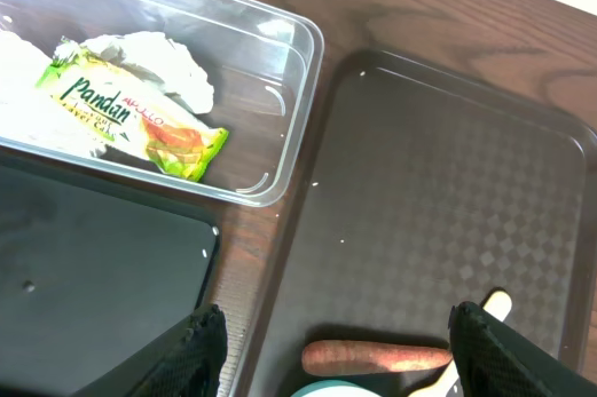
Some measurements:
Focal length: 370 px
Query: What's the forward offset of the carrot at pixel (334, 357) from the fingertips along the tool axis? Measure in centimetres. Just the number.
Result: 13.7
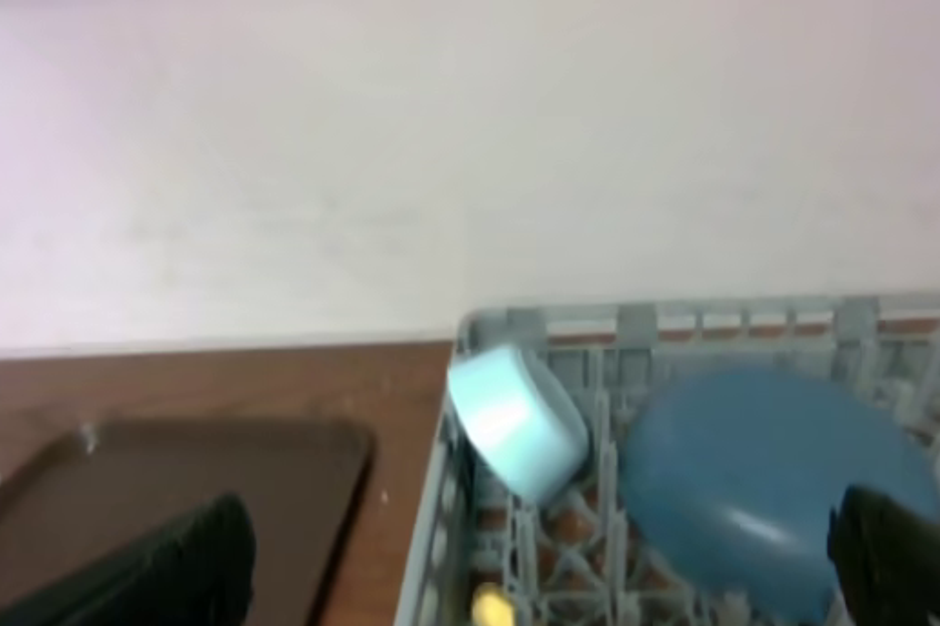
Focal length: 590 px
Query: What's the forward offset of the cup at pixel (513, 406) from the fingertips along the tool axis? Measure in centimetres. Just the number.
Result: 24.8
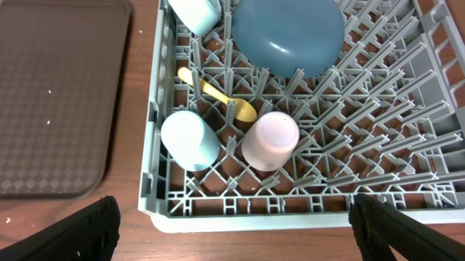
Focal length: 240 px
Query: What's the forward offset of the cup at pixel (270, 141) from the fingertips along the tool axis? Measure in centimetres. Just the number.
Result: 18.7
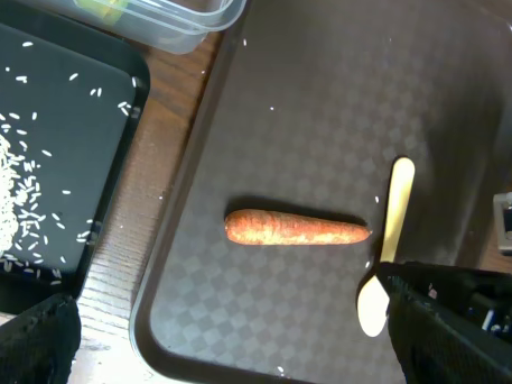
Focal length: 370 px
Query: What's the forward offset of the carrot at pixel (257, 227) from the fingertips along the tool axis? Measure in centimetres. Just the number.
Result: 16.8
